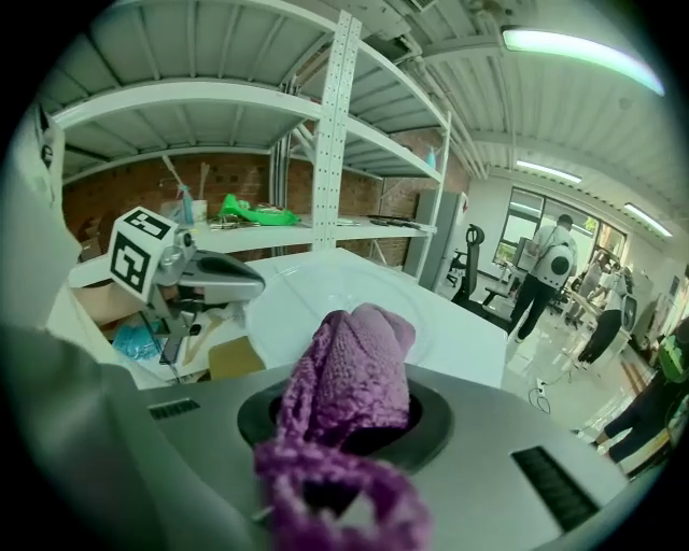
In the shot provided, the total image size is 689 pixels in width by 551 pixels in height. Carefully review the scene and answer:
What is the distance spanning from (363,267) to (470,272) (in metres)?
1.185

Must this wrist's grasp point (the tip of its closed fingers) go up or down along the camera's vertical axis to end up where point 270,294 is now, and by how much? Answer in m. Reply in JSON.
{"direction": "up", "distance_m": 0.027}

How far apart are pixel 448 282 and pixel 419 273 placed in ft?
6.755

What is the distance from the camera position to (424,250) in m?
1.275

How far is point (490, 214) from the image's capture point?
3.187 metres

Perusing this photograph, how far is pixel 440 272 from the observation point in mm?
2042

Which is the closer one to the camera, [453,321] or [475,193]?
[453,321]

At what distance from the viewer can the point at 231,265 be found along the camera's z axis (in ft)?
0.649

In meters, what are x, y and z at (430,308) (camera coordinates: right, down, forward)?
(0.132, 0.051, 0.243)

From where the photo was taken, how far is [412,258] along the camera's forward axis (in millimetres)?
2285

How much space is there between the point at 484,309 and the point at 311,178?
1610 millimetres

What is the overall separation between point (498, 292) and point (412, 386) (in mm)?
1849

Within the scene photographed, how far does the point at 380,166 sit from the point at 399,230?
56.9cm

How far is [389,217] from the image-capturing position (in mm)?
1256

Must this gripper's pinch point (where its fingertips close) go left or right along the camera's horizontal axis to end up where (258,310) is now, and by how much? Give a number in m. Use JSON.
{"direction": "left", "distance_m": 0.109}

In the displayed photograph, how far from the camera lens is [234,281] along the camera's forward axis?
0.581 feet

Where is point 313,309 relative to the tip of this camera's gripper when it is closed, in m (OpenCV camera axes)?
(-0.038, -0.010, 0.103)

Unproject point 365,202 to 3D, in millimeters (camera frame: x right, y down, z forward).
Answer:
(175, -739, 1532)

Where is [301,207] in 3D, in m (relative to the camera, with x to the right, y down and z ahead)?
(-0.349, -0.530, 1.153)

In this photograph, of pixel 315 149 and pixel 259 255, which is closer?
pixel 315 149

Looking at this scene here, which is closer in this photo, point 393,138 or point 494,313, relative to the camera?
point 494,313

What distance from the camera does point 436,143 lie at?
190.3 cm

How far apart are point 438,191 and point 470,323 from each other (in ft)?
3.986

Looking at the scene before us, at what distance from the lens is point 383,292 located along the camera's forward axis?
27.3 centimetres

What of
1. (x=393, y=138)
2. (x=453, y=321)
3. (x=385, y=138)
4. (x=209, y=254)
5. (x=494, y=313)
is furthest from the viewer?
(x=393, y=138)

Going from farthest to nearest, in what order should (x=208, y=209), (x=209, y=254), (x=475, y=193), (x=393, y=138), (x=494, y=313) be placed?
(x=475, y=193)
(x=393, y=138)
(x=494, y=313)
(x=208, y=209)
(x=209, y=254)

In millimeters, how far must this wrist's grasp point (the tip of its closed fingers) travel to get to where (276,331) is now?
94
